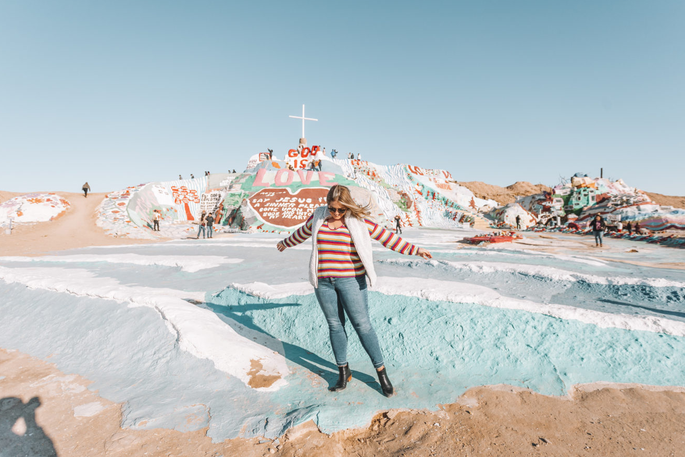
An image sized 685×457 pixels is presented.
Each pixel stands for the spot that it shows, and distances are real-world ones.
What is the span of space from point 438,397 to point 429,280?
1.99 metres

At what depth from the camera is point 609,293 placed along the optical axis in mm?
4117

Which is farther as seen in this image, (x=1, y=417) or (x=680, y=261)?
(x=680, y=261)

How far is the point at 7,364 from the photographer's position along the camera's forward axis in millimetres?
3492

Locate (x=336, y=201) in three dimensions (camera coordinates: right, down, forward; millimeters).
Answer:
(-41, -193, 2489)

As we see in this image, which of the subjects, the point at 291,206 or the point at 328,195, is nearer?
the point at 328,195

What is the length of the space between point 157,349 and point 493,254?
7944mm

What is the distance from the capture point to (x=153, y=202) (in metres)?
23.7

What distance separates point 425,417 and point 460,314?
1331 mm

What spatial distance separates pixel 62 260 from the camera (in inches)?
343

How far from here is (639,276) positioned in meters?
4.94

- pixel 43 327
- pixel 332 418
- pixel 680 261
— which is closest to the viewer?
pixel 332 418

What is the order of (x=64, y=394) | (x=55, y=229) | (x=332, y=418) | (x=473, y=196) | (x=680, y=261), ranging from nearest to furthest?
1. (x=332, y=418)
2. (x=64, y=394)
3. (x=680, y=261)
4. (x=55, y=229)
5. (x=473, y=196)

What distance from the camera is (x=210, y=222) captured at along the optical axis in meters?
17.7

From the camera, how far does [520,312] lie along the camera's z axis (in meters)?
3.28

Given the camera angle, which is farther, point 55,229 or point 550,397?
point 55,229

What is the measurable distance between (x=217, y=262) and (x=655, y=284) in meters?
7.64

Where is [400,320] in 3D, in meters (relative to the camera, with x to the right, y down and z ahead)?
(0.61, 0.96, 3.51)

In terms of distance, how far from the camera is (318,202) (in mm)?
21902

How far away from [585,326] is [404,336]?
1640 mm

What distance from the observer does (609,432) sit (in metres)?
2.07

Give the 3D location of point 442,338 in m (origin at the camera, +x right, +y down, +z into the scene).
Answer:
(0.96, 1.06, 3.21)

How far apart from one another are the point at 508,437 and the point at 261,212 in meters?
20.7
